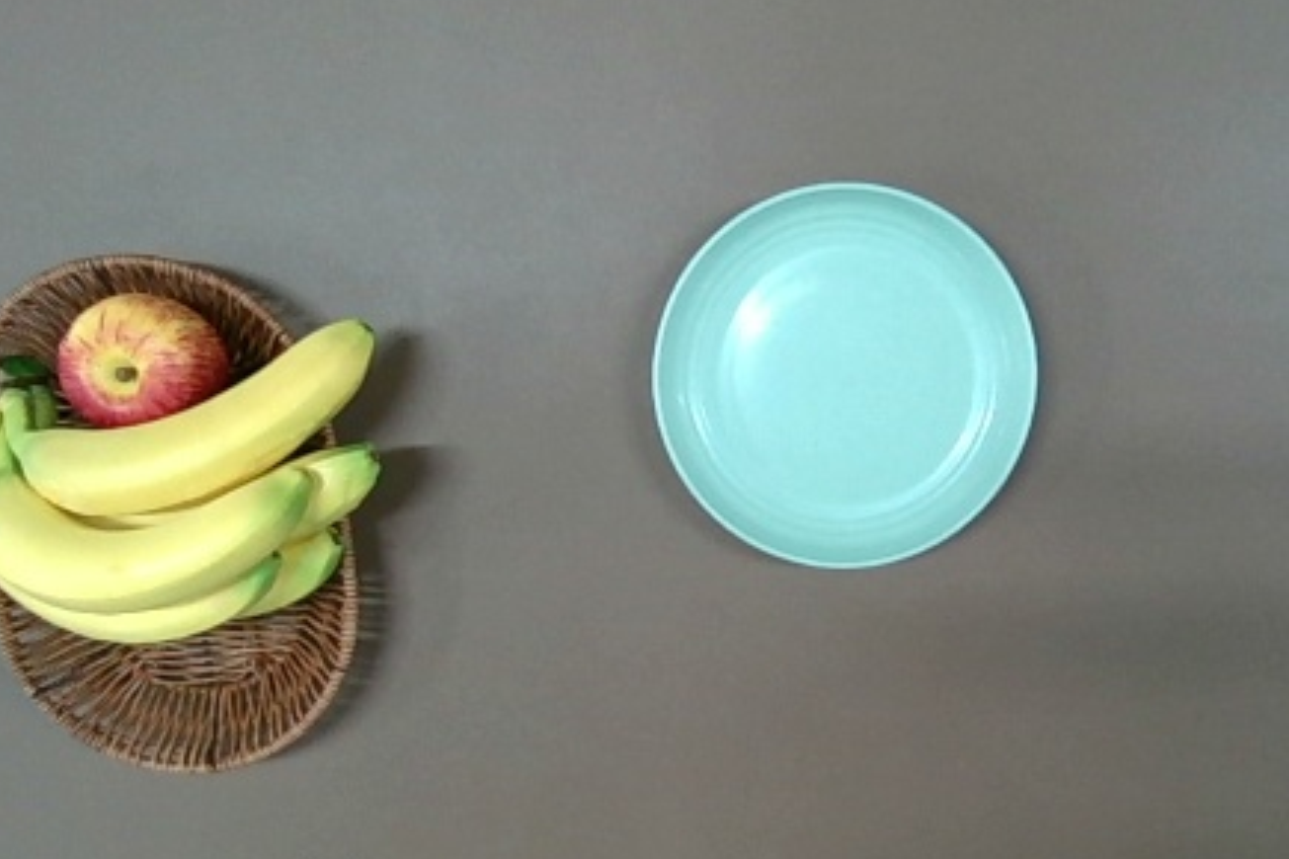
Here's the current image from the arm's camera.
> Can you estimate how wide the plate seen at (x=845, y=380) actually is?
19.9 cm
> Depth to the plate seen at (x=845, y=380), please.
61.5 cm
